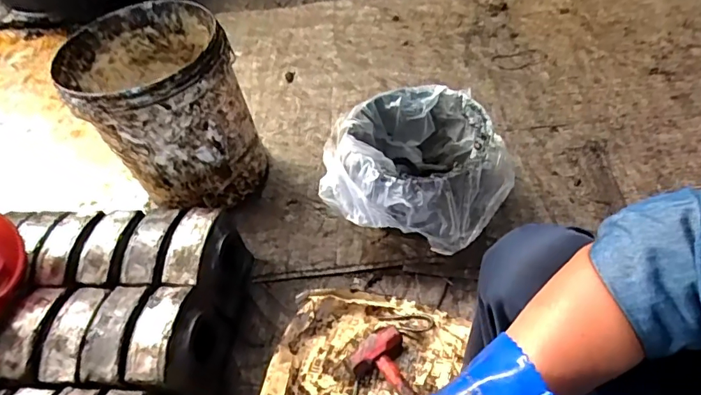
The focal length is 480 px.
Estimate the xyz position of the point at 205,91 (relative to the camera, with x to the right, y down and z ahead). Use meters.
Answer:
(-0.255, -0.188, 0.910)

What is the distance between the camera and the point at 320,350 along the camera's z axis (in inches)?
34.03

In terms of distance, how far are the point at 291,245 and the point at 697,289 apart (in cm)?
81.6

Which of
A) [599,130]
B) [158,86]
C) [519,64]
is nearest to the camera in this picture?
[158,86]

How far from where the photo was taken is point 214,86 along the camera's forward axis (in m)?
0.926

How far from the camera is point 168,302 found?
2.618ft

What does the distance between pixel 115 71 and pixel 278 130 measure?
35.7 centimetres

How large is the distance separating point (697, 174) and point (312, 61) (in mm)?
977

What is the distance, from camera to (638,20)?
3.490 ft

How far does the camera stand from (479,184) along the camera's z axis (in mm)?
840

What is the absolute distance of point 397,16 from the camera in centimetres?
138.0

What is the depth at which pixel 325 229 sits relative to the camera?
1.028m

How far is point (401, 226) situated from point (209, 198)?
1.374ft

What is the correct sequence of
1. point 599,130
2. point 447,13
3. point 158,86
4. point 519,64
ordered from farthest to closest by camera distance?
point 447,13
point 519,64
point 599,130
point 158,86

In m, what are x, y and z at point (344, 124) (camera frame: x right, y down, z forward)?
(-0.008, -0.140, 0.952)

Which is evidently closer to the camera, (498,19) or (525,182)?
(525,182)

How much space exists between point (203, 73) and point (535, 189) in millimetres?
671

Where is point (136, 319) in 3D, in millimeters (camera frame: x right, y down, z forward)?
(-329, 192, 786)

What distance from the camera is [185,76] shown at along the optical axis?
2.854ft

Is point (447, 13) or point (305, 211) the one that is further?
point (447, 13)

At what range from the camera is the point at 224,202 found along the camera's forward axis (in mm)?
1060

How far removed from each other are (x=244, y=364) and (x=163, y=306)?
7.53 inches

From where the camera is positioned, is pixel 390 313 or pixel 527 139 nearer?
pixel 390 313
